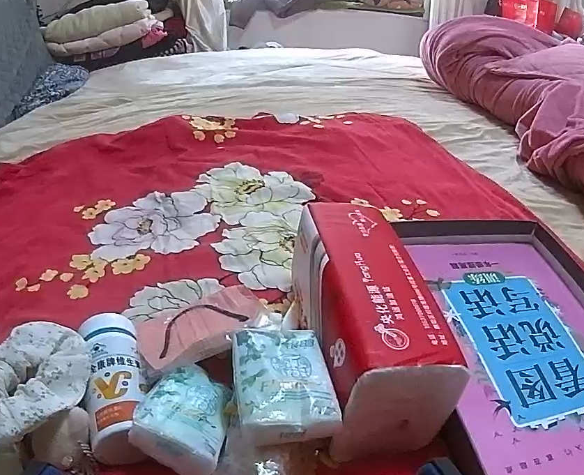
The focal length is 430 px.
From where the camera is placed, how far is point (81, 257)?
44.1 cm

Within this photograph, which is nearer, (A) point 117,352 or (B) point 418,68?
(A) point 117,352

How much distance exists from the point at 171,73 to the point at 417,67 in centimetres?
89.7

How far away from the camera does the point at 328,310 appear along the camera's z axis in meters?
0.266

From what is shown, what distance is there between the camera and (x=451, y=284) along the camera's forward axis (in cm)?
39.9

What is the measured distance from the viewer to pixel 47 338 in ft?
0.840

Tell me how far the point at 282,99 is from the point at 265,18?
81.43 inches

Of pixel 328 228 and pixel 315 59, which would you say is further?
pixel 315 59

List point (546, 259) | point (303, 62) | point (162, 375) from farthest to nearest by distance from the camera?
point (303, 62) > point (546, 259) > point (162, 375)

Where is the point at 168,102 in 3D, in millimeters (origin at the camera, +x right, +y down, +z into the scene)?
(-297, -356, 1025)

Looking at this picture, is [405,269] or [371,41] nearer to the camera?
[405,269]

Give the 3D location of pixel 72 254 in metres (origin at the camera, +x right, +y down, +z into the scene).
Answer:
(-0.249, 0.010, 0.447)

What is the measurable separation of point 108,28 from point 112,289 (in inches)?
69.90

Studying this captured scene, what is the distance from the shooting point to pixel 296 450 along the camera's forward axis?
0.222m

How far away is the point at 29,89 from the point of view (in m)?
1.346

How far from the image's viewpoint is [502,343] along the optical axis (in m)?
0.332

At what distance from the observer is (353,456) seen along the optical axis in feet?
0.806

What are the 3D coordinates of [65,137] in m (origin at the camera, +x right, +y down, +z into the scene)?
(-0.483, -0.247, 0.839)

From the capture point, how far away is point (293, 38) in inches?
109.84

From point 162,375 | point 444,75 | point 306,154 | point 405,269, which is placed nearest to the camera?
point 162,375

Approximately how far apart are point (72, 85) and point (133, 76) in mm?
235

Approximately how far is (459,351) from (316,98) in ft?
2.900

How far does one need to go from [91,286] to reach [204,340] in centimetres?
18.6
